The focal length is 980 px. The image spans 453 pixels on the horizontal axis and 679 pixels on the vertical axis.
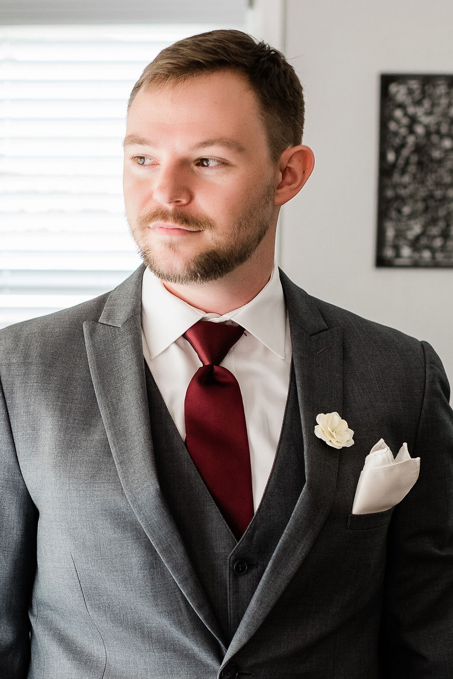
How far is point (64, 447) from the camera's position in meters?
1.04

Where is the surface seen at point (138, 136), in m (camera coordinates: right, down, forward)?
(-0.10, -0.22, 1.11)

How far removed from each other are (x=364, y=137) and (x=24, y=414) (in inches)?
77.5

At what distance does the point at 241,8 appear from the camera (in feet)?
9.23

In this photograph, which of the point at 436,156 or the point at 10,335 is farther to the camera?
the point at 436,156

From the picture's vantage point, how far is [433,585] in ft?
3.80

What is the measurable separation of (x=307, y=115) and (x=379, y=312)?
581mm

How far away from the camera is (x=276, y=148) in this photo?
1.16 metres

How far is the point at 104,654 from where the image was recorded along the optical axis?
40.0 inches

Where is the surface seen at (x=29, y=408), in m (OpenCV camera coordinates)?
(-0.22, 0.08, 1.08)

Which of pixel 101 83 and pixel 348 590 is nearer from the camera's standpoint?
pixel 348 590

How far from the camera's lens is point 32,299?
2.87 metres

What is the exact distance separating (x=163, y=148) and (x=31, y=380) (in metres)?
0.29

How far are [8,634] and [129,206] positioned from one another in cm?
50

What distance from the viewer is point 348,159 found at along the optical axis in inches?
112

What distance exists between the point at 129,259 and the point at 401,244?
0.77 meters

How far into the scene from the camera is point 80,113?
286cm

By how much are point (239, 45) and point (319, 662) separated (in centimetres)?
69

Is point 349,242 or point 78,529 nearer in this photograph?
point 78,529

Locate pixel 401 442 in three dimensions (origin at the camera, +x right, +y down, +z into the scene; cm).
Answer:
(20, 12, 114)

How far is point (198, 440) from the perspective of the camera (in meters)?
1.06
